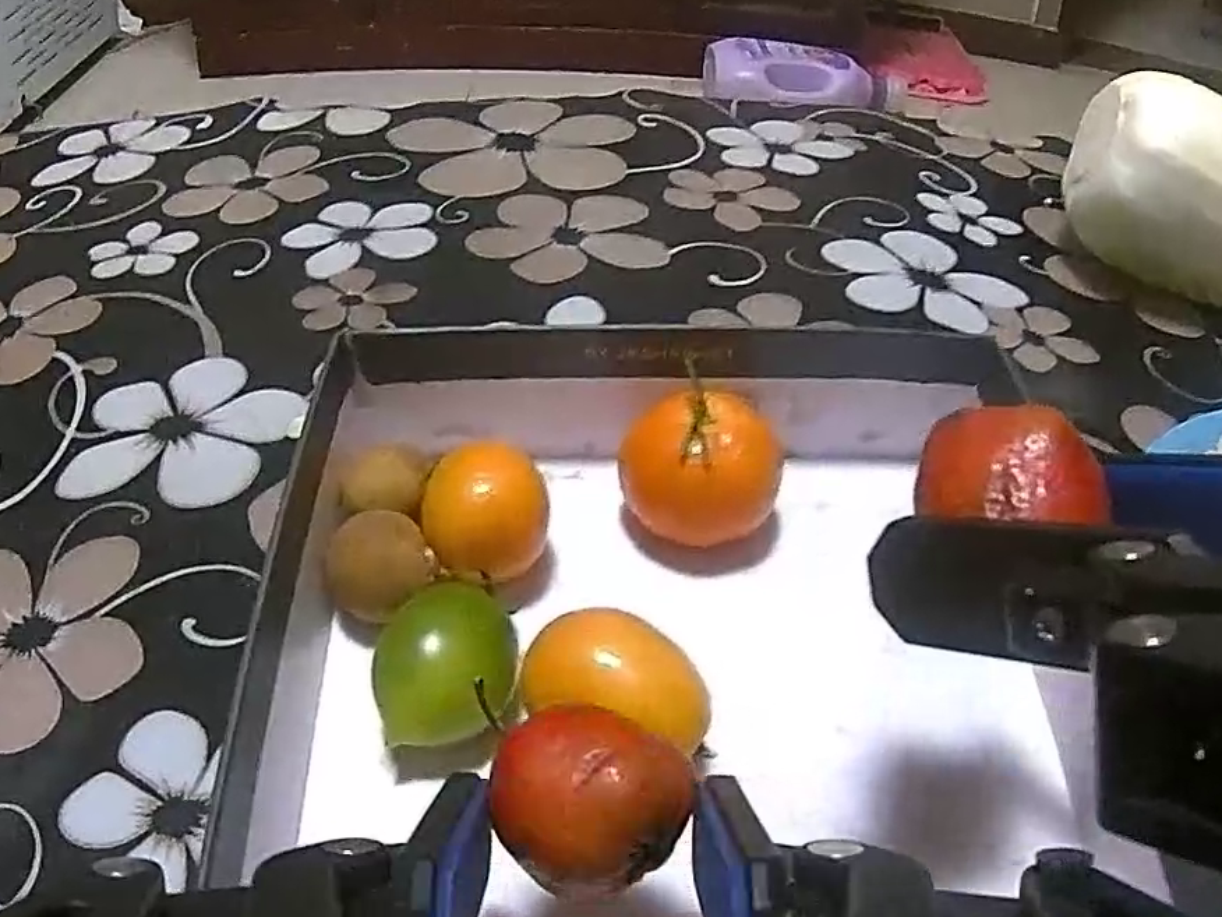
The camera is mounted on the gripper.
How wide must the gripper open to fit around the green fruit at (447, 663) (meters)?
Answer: Looks like 0.030 m.
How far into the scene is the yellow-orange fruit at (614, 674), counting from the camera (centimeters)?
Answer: Maybe 19.7 cm.
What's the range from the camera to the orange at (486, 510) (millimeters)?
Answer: Looks like 232 mm.
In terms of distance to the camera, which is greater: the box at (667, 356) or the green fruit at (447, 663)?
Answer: The box.
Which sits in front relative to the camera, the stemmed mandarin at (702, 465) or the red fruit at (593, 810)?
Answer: Looks like the red fruit.
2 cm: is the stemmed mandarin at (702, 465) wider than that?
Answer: yep
